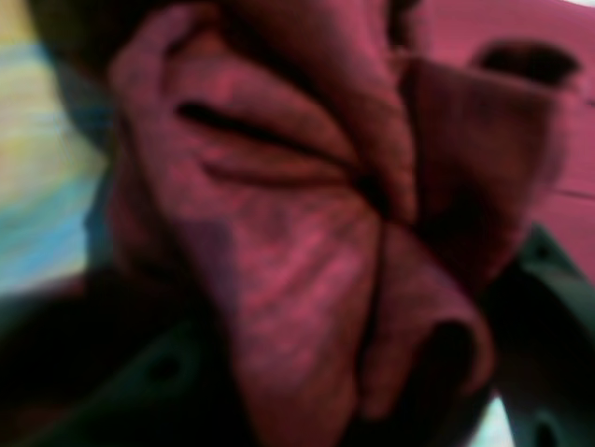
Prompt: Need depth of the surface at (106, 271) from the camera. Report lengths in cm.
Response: 16.2 centimeters

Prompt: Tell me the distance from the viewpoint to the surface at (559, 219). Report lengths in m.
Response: 0.193 meters

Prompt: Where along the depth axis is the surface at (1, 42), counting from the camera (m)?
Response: 0.166 meters

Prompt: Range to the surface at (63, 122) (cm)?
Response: 16.8 centimeters

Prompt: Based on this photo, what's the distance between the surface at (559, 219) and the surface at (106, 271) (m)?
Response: 0.164 meters

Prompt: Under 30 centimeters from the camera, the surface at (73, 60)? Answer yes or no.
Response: Yes

